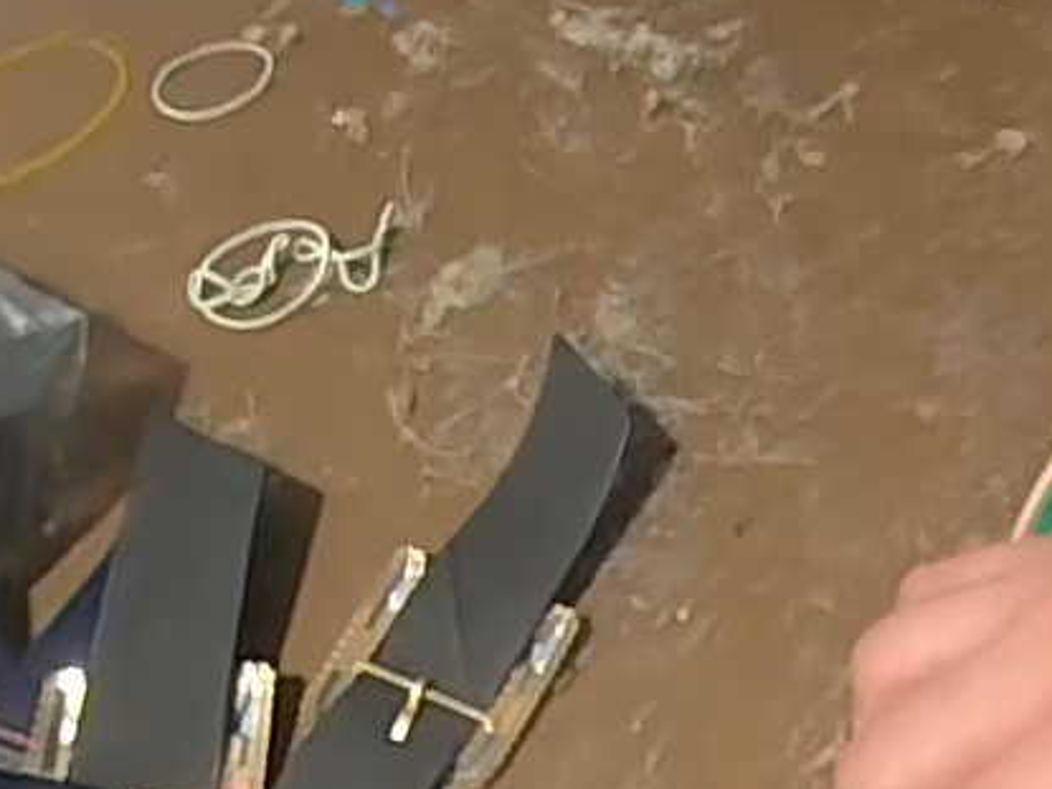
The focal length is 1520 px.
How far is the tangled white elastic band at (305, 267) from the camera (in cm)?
42.1
